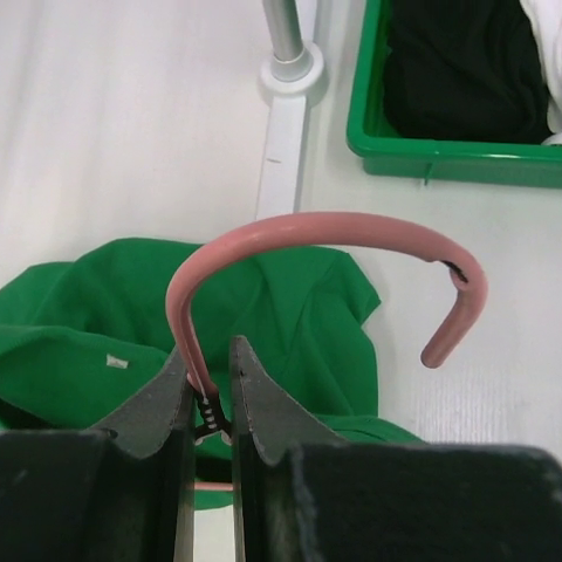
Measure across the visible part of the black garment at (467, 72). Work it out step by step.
Physical size ≈ 10.4 cm
Endpoints: (384, 72), (540, 72)
Size in pixels = 540 - 384 = 156 px
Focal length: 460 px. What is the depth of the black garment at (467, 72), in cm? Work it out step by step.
Distance = focal length * physical size / size in pixels = 460 * 10.4 / 156 = 30.7 cm
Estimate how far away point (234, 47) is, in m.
0.44
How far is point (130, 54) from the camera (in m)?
0.47
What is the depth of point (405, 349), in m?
0.33
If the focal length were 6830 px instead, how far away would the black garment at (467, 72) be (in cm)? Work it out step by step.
Distance = focal length * physical size / size in pixels = 6830 * 10.4 / 156 = 455.3 cm
